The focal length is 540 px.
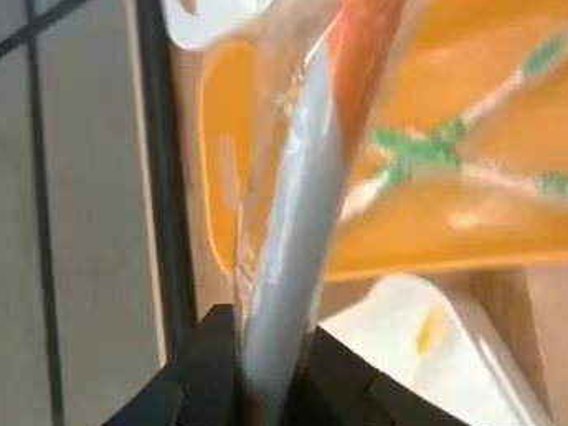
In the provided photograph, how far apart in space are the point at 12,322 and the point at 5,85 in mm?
989

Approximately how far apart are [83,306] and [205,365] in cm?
183.9

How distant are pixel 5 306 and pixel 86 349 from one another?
53.2 centimetres

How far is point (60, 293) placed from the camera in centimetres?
183.5

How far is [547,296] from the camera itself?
0.948ft

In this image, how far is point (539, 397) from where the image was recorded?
0.287 metres

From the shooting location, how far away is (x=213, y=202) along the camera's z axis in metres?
0.311

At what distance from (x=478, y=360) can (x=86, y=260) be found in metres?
1.720

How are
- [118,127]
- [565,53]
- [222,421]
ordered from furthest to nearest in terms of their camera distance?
1. [118,127]
2. [565,53]
3. [222,421]

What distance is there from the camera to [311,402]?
0.072m

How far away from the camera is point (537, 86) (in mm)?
292

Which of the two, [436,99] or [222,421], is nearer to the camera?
[222,421]

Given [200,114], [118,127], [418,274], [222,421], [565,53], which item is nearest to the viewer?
[222,421]

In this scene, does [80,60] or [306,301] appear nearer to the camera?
[306,301]

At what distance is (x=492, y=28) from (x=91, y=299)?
1671 millimetres

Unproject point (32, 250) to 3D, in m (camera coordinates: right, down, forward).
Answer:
(-0.969, 0.142, 1.940)

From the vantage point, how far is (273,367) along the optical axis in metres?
0.075

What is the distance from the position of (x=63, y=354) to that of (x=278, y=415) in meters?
1.951

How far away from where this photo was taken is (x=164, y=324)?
0.402m

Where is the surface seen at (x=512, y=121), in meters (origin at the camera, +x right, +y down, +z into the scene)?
(0.117, -0.047, 0.298)

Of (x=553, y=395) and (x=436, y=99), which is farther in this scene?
(x=436, y=99)

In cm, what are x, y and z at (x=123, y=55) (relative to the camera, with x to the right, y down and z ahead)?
(-53.7, -52.4, 173.8)

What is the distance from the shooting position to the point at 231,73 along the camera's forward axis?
0.324 m
